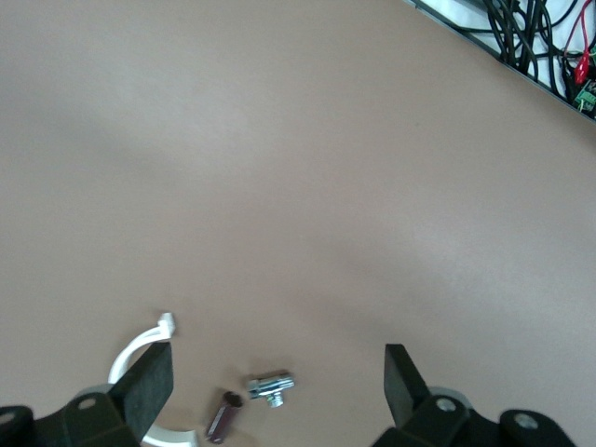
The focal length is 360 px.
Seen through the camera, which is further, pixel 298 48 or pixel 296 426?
pixel 296 426

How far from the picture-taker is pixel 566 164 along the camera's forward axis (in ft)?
1.518

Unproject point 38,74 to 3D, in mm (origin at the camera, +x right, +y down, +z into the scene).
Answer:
(-320, -186, 437)

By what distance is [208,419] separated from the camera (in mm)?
499

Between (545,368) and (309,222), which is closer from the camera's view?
(309,222)

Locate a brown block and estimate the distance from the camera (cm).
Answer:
(224, 416), 47.0 cm

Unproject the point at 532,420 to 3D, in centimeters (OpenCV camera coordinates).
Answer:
(6.1, 5.1, 9.4)

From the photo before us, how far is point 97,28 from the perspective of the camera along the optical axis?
0.431 meters

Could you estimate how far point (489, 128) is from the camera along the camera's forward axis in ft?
1.494

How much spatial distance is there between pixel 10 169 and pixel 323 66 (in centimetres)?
41.3

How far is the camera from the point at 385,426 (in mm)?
506

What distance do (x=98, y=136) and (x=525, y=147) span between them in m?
0.542

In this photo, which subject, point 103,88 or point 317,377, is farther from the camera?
point 317,377

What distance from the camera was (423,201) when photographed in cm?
46.6

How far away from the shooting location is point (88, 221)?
461mm

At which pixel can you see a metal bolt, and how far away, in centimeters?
[271,385], 47.6 centimeters

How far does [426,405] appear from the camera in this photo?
4.14 inches

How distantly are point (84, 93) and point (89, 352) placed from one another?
0.337 metres

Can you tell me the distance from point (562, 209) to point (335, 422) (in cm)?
42.1
